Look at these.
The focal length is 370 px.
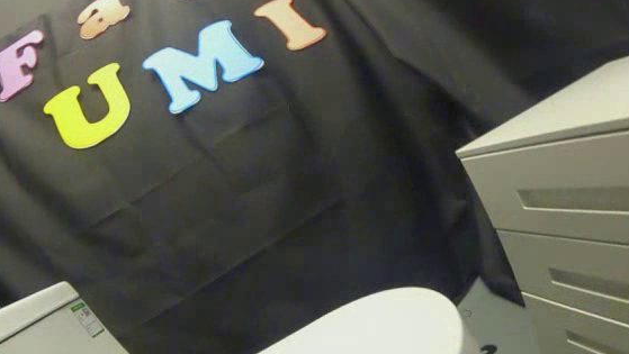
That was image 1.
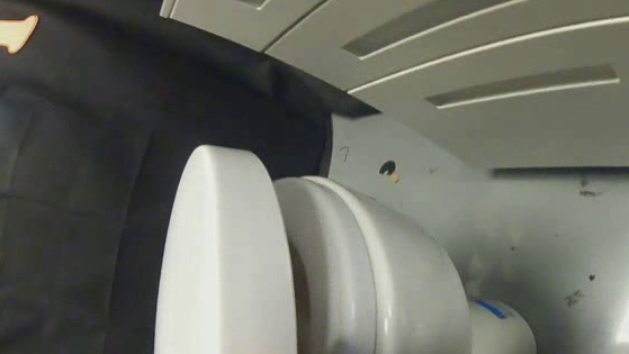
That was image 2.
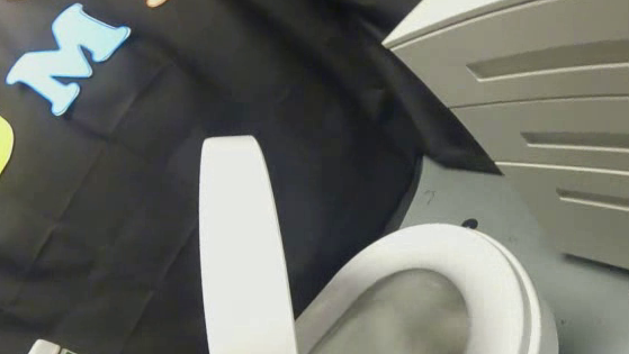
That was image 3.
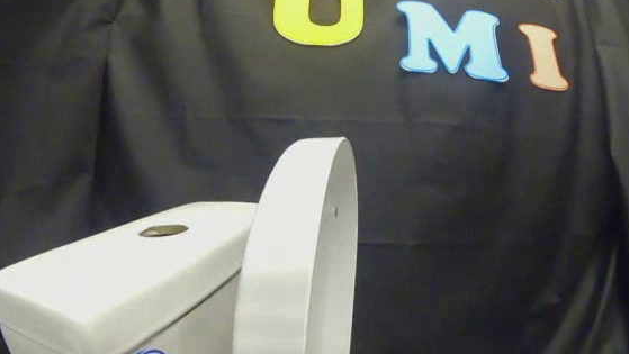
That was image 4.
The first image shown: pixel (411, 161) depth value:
1.22 m
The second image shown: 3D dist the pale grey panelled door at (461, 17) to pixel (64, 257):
1.02 m
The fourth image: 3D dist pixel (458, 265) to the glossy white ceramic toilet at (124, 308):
1.02 m
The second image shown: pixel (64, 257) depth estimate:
0.79 m
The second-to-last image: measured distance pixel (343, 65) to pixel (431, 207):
0.57 m
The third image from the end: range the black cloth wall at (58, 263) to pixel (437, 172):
0.97 m
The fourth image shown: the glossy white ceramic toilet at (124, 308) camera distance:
0.17 m
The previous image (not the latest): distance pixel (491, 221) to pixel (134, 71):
1.07 m
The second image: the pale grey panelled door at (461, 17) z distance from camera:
0.26 m
